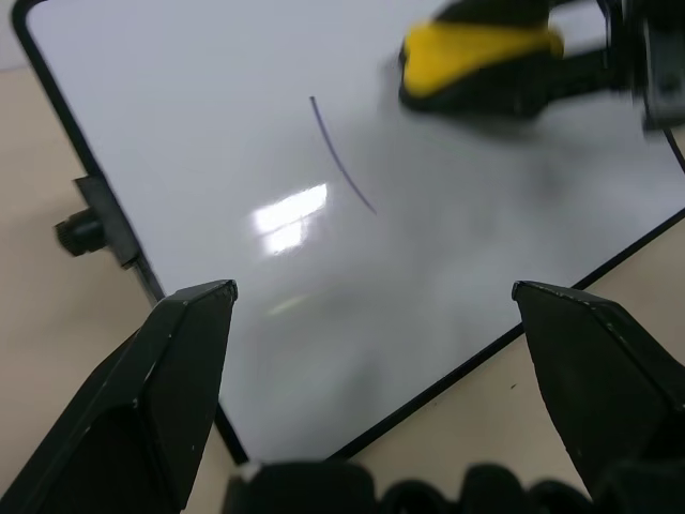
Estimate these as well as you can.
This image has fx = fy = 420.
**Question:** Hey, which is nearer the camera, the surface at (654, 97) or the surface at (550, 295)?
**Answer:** surface at (550, 295)

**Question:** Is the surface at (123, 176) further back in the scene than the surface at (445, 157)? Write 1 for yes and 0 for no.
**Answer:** 0

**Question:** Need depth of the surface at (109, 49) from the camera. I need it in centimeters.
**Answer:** 15.2

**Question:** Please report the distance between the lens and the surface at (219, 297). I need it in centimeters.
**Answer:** 9.4

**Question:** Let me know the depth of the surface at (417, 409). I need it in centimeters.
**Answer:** 16.8

